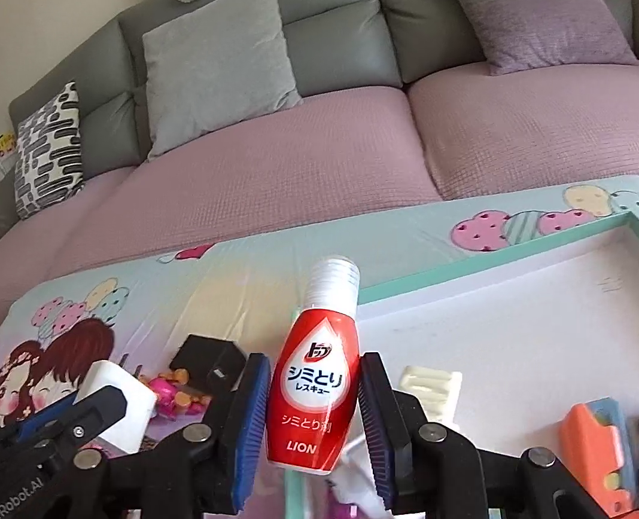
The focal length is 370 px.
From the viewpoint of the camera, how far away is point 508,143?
0.42m

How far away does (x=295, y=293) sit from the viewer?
0.33 metres

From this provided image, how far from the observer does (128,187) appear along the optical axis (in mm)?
747

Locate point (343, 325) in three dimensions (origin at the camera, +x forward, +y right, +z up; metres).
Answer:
(0.118, 0.008, -0.021)

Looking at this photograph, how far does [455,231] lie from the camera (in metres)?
0.32

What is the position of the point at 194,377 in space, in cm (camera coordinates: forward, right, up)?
(25.5, -9.3, -8.8)

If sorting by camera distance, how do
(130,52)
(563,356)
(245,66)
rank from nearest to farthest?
(563,356) < (245,66) < (130,52)

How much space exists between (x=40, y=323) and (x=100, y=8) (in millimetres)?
1268

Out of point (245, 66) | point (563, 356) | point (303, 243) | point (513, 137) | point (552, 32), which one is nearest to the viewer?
point (563, 356)

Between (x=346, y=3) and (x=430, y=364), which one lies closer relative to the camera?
(x=430, y=364)

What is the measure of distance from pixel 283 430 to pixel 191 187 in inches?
22.76

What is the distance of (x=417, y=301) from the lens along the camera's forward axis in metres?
0.27

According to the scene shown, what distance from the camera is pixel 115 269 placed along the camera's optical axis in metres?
0.48

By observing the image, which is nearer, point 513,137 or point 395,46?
point 513,137

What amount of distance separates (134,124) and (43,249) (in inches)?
19.43

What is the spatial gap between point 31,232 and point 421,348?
1.14 m

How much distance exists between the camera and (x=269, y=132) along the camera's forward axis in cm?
67.5

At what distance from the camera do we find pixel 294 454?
0.325 feet

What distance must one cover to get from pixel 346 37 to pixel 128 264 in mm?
719

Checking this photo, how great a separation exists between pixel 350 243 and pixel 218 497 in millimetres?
305

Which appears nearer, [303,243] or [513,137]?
[303,243]

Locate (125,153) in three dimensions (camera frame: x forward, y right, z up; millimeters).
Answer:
(1021, -611, 339)

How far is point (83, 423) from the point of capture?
13.1 cm
